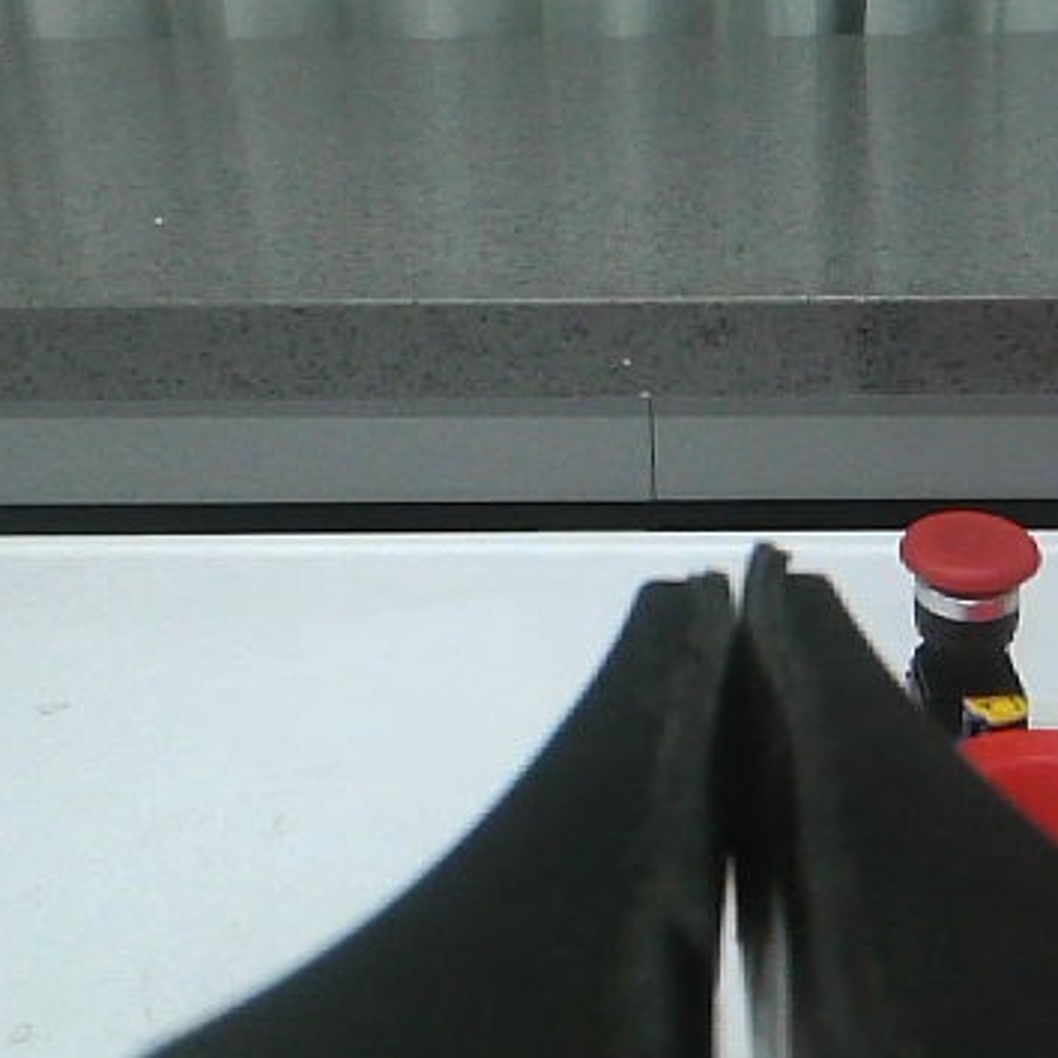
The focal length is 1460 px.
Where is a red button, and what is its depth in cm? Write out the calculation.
Location: (963, 551)
Edges: (901, 554), (1038, 554)
Apparent size = 1038 - 901 = 137 px
True size: about 3.7 cm
Depth = focal length * true size / apparent size = 1460 * 3.7 / 137 = 39.4 cm
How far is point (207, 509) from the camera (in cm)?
59.2
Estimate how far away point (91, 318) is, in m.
0.55
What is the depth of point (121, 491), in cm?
58.6
